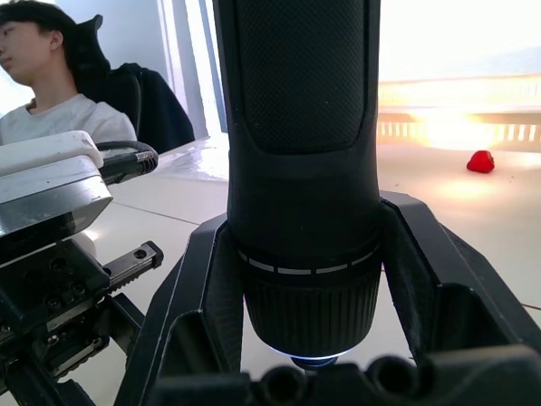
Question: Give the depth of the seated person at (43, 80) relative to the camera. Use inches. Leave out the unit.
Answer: 37.1

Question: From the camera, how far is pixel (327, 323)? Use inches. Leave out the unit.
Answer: 3.4

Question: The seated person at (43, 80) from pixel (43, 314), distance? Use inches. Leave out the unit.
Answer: 41.0

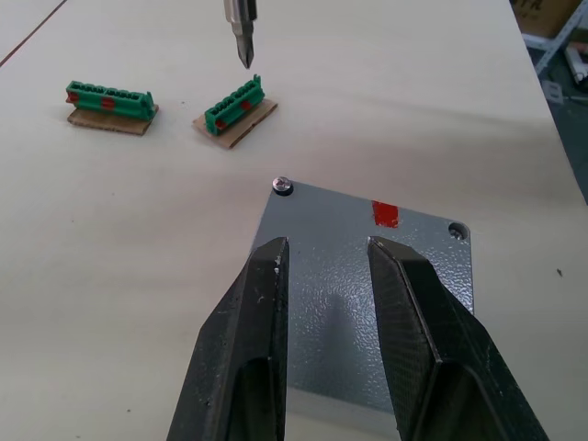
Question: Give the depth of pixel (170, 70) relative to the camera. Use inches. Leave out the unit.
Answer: 9.5

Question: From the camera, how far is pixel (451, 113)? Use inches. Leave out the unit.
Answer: 9.8

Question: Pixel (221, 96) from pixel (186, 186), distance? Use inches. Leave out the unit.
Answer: 3.0

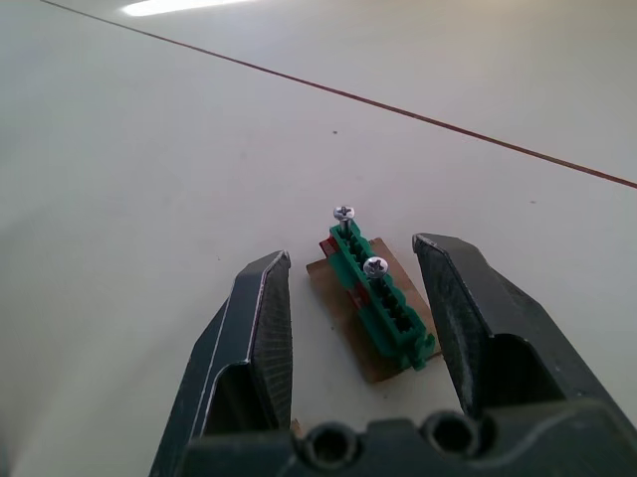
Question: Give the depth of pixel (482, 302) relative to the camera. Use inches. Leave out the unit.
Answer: 2.6

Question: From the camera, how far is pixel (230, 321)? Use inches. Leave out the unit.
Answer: 2.8

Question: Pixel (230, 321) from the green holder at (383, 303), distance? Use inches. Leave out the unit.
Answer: 2.0

